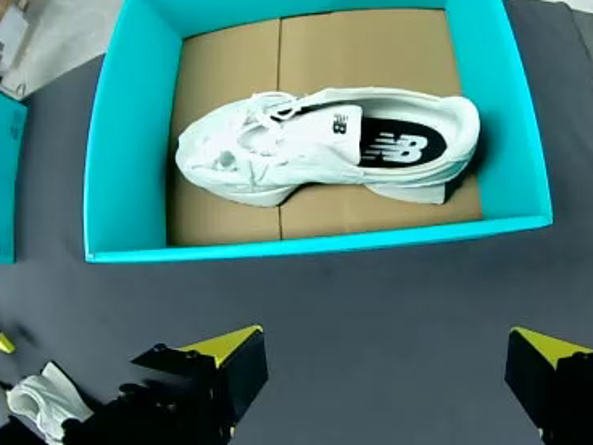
(1) At what distance from the camera does the table at (382,281) appear?
A) 33.5 cm
B) 8.4 cm
C) 16.8 cm
Solution: A)
(2) Give me the range from the camera to the point at (513,89).
A) 19.9 cm
B) 35.3 cm
C) 11.2 cm
Solution: A)
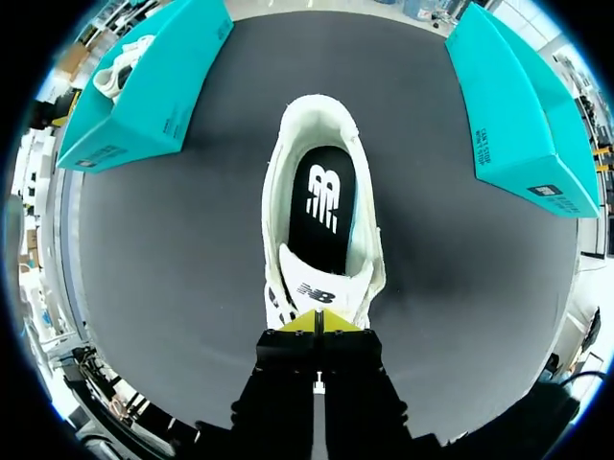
(3) At what distance from the camera does the black insole at (321,206) appear?
A) 17.5 cm
B) 33.2 cm
C) 9.2 cm
Solution: A)
(4) Give me the range from the camera to the point at (449,306).
A) 22.2 cm
B) 11.7 cm
C) 6.2 cm
Solution: A)
